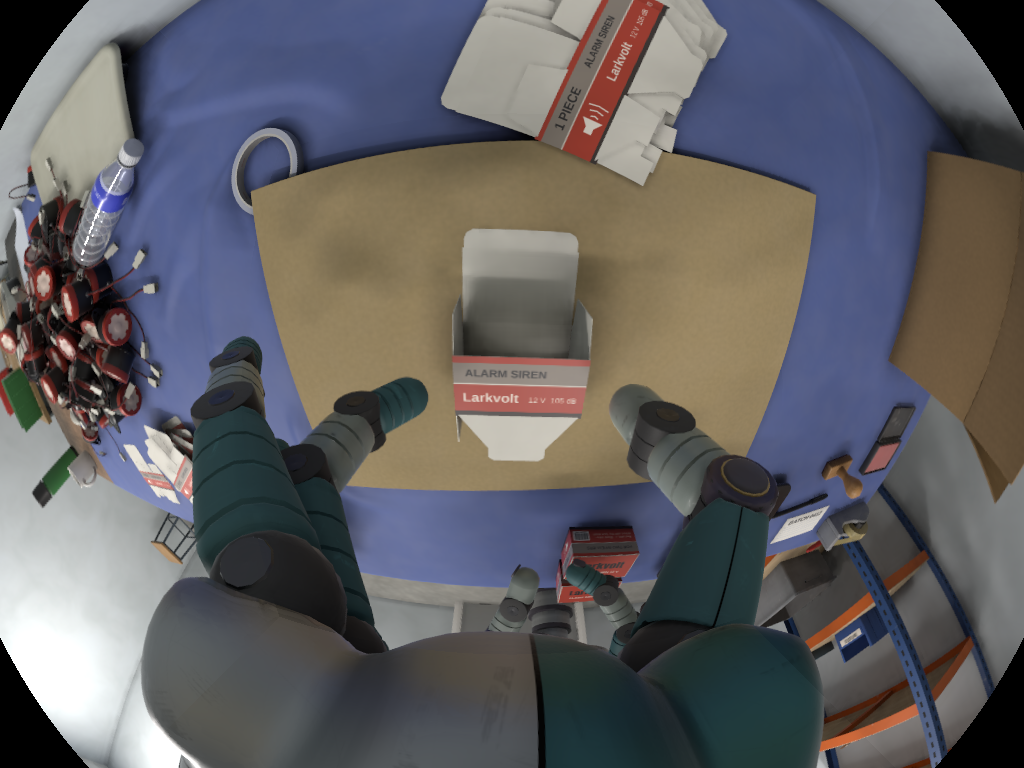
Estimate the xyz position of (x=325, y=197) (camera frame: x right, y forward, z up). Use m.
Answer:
(-0.142, 0.210, 0.142)

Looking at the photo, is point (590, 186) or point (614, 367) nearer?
point (590, 186)

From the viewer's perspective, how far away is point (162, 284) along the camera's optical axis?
24.4 centimetres

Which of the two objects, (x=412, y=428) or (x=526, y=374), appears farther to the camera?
(x=412, y=428)

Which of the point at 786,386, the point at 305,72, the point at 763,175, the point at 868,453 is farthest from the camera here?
the point at 868,453

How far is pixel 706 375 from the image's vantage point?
29.2cm

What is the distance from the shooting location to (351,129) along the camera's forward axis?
0.639 feet

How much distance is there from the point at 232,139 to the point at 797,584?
1861mm

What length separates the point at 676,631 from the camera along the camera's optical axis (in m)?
0.065

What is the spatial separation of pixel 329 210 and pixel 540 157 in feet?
0.531

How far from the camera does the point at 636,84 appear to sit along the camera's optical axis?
164 millimetres

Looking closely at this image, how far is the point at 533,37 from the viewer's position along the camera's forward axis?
5.91 inches

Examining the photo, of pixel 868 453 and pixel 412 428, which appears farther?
pixel 868 453

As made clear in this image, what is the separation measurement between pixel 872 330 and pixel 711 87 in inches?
14.11

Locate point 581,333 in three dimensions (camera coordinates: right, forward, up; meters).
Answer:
(0.049, 0.237, 0.035)

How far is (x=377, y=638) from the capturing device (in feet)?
0.238

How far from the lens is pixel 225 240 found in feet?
0.729

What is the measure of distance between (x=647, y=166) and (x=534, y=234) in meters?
0.099

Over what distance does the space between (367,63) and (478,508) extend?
46.4 cm

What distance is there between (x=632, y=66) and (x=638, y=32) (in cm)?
3.2

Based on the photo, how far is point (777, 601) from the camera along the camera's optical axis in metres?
0.924

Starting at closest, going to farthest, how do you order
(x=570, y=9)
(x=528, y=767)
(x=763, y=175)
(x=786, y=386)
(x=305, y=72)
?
(x=528, y=767)
(x=570, y=9)
(x=305, y=72)
(x=763, y=175)
(x=786, y=386)

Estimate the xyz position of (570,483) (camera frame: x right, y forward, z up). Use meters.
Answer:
(0.064, 0.360, -0.108)
